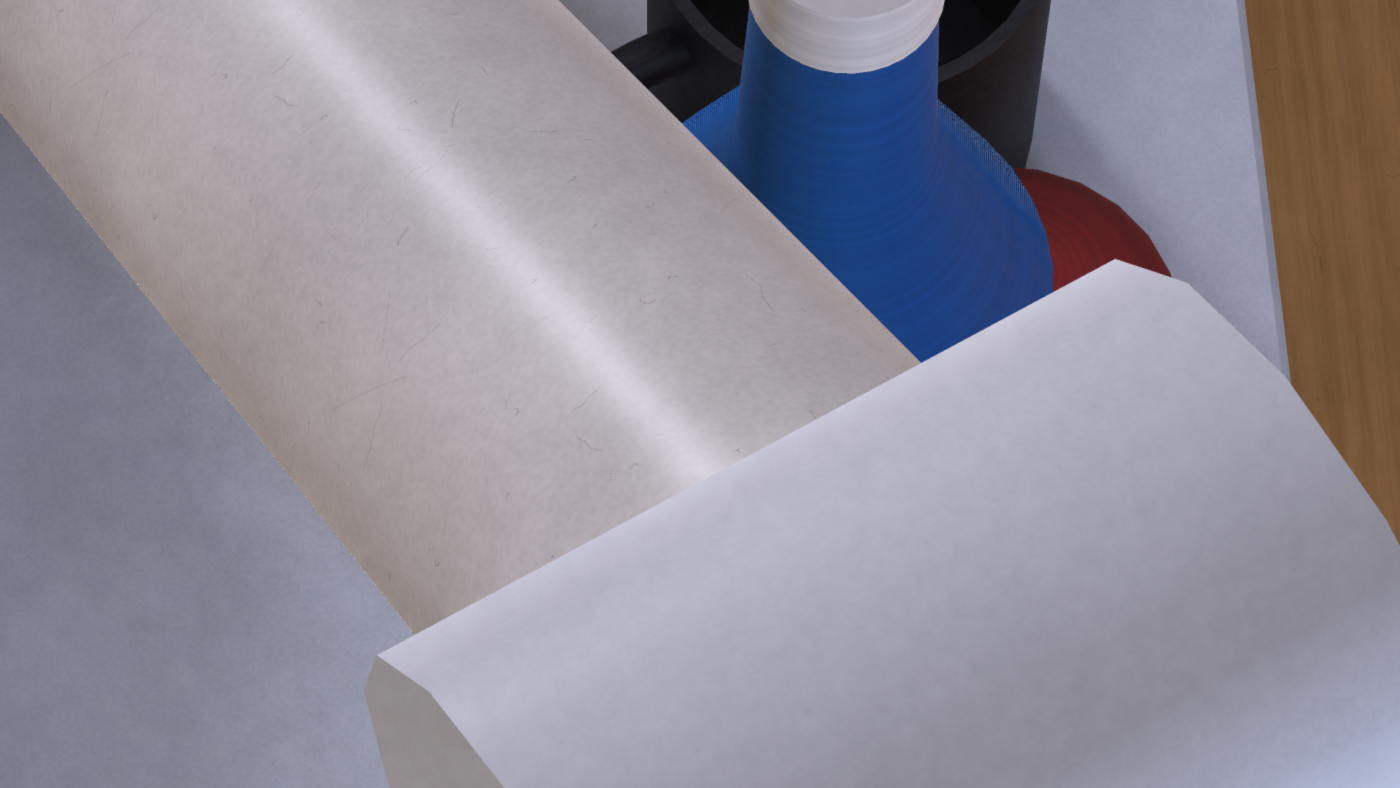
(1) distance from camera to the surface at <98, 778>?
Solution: About 43.8 inches.
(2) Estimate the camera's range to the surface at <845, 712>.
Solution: About 19.8 inches.
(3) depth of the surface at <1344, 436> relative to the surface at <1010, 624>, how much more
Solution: About 52.1 inches.
